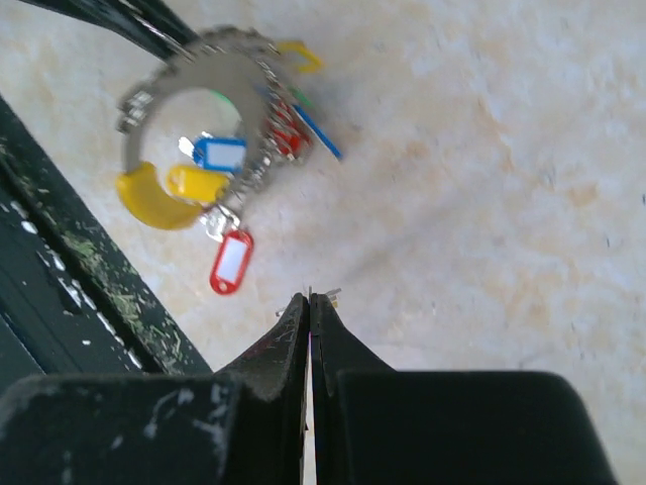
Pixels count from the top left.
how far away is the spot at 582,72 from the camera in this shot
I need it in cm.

24.9 centimeters.

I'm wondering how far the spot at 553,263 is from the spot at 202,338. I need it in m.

0.249 meters.

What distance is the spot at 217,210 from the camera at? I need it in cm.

27.8 centimeters.

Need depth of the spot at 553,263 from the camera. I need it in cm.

26.1 centimeters.

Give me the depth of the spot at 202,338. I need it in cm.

28.7 centimeters.

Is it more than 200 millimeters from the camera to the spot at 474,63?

Yes.

